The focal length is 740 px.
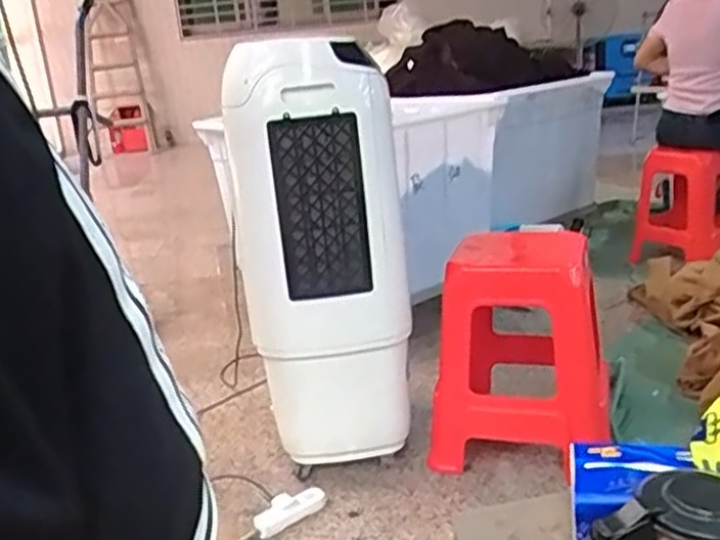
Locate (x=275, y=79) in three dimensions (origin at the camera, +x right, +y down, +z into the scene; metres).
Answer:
(-0.179, -0.404, 1.565)

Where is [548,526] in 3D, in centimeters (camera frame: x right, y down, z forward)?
(17.7, 24.0, 69.3)

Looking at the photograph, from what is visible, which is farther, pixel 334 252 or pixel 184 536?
pixel 334 252

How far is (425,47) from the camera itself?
9.261ft

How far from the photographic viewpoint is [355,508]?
1591mm

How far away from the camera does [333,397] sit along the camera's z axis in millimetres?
1776

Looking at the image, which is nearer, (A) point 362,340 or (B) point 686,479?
(B) point 686,479

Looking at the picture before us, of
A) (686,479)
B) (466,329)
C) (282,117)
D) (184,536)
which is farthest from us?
(466,329)

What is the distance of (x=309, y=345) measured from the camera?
152.7cm

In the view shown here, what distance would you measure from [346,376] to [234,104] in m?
0.69

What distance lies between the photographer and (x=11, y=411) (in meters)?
0.15

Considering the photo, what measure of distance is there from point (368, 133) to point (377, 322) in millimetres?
395

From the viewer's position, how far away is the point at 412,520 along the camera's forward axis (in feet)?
5.04

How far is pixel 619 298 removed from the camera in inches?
97.76

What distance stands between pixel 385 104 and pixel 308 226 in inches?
11.68

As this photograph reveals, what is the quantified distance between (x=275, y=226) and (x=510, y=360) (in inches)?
30.38

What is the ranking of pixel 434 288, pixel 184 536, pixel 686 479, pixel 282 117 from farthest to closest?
pixel 434 288 → pixel 282 117 → pixel 686 479 → pixel 184 536

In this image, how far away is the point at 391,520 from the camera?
155.0 centimetres

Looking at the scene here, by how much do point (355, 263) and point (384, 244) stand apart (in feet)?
0.24

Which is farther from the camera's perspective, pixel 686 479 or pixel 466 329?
pixel 466 329

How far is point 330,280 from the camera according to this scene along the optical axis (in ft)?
4.99

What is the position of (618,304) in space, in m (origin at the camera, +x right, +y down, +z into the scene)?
(0.868, 0.115, 2.481)

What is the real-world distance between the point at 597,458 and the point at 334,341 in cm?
91.6
